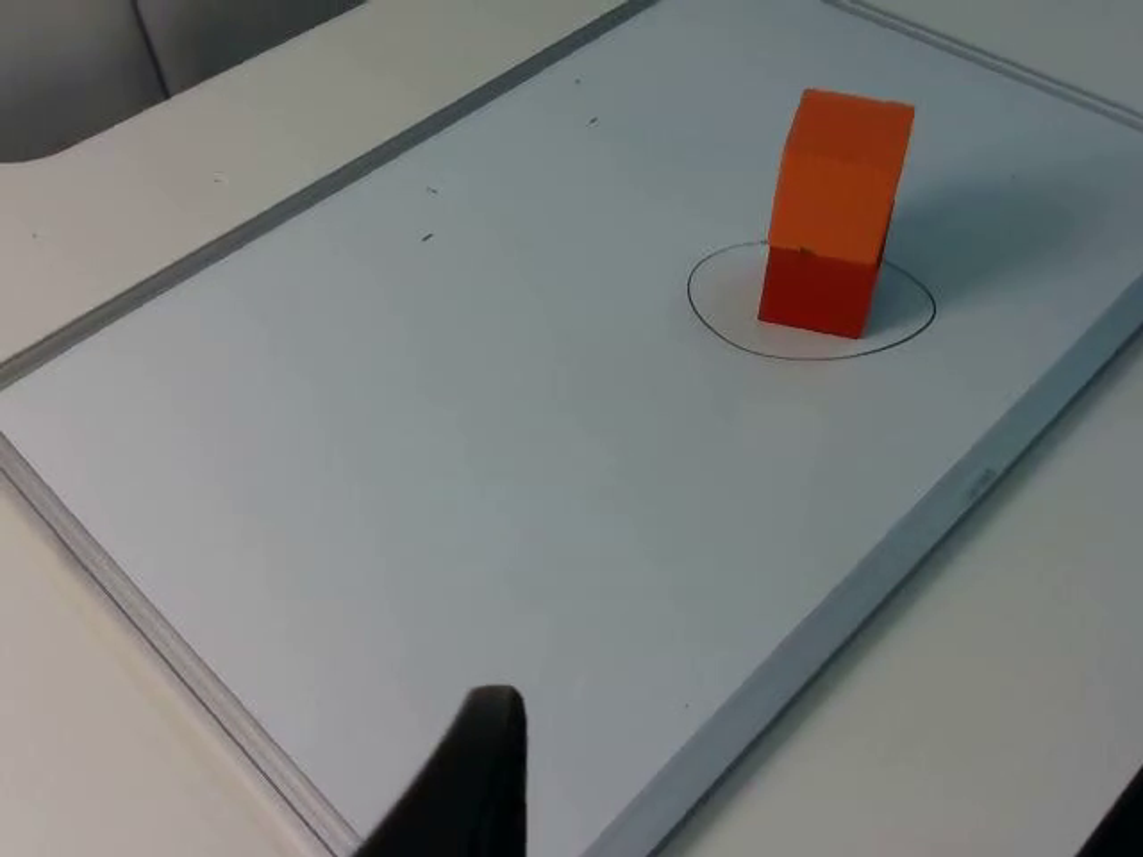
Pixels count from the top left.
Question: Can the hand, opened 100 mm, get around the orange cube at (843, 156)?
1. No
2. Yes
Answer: 2

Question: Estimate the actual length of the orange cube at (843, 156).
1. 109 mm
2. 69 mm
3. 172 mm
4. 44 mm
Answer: 1

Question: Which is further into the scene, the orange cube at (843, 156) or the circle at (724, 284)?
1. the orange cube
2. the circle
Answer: 2

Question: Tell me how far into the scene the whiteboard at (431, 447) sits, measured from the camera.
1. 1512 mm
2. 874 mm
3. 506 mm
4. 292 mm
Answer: 3

